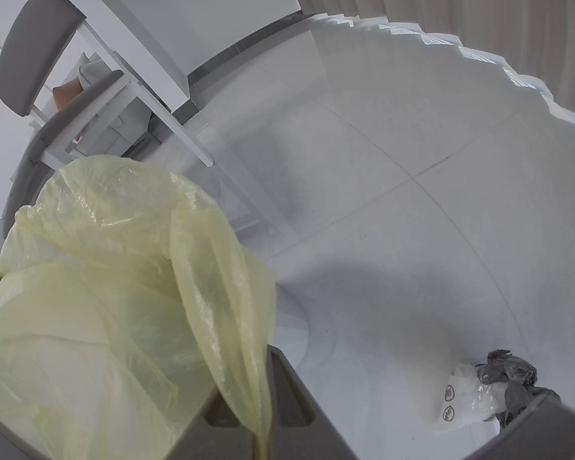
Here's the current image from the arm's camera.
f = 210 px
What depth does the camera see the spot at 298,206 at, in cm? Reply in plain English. In camera coordinates, the spot at 298,206 has a depth of 48.0 cm.
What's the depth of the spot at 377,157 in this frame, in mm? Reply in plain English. Along the camera's viewing axis, the spot at 377,157 is 466 mm out.
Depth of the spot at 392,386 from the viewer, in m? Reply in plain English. The range from the camera to the spot at 392,386 is 0.261 m.
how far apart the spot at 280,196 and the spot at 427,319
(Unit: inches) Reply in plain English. As the crow flies, the spot at 280,196 to the spot at 427,319 is 15.8 in.
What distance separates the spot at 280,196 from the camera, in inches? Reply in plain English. Measured from the camera, the spot at 280,196 is 20.2 in away.
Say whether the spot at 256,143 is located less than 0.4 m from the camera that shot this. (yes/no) No
